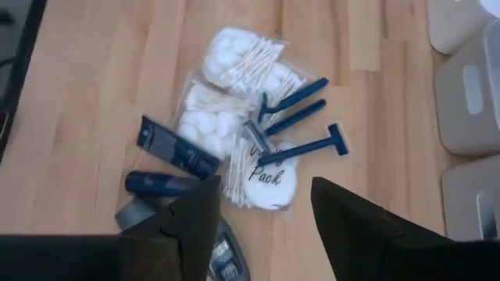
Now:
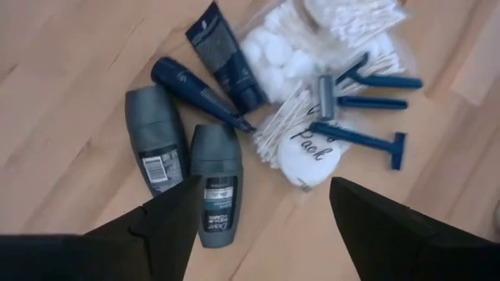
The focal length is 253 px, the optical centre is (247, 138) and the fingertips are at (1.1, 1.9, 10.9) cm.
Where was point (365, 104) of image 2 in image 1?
[291, 121]
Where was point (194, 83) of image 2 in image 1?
[159, 180]
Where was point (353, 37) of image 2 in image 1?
[252, 83]
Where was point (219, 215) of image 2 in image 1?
[227, 266]
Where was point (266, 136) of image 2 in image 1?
[231, 187]
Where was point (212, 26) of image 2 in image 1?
[152, 131]
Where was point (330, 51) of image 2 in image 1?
[242, 100]
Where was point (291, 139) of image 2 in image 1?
[250, 180]
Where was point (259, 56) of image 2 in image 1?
[196, 132]
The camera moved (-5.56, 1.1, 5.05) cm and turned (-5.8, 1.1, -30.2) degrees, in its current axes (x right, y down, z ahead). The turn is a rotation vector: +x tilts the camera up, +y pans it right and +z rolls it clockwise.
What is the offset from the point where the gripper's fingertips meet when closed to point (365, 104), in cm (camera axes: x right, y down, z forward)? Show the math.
In image 1: (291, 121)
Lens distortion: small
Corrected for the turn = (291, 121) rotated by (5.8, -1.1, 30.2) degrees = (296, 120)
Parallax in x = 296 - 365 = -69 px
Pixels from centre = 296 - 247 = 49 px
Depth = (focal length * move right - pixels from centre * move ahead) / parallax = (253 * (-5.56) - 49 * 5.05) / (-69) = (-1406.68 - 247.45) / (-69) = -1654.13 / (-69) = 24.0 cm
Right of the camera = (x - centre x) * depth / focal length = (365 - 247) * 24.0 / 253 = 11.2 cm
Down from the camera = (y - centre y) * depth / focal length = (104 - 138) * 24.0 / 253 = -3.2 cm
From the fingertips = (right, down, depth) - fingertips = (11.2, -3.2, 24.0) - (1.1, 1.9, 10.9) = (10.1, -5.1, 13.1) cm
Between the fingers? no
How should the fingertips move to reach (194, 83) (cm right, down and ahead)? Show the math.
In image 1: (159, 180)
Lens distortion: small
Corrected for the turn = (159, 180) rotated by (5.8, -1.1, 30.2) degrees = (151, 104)
Parallax in x = 151 - 194 = -43 px
Pixels from centre = 151 - 247 = -96 px
Depth = (focal length * move right - pixels from centre * move ahead) / parallax = (253 * (-5.56) - (-96) * 5.05) / (-43) = (-1406.68 - (-484.8)) / (-43) = -921.88 / (-43) = 21.4 cm
Right of the camera = (x - centre x) * depth / focal length = (194 - 247) * 21.4 / 253 = -4.5 cm
Down from the camera = (y - centre y) * depth / focal length = (83 - 138) * 21.4 / 253 = -4.7 cm
From the fingertips = (right, down, depth) - fingertips = (-4.5, -4.7, 21.4) - (1.1, 1.9, 10.9) = (-5.6, -6.6, 10.5) cm
Between the fingers? no
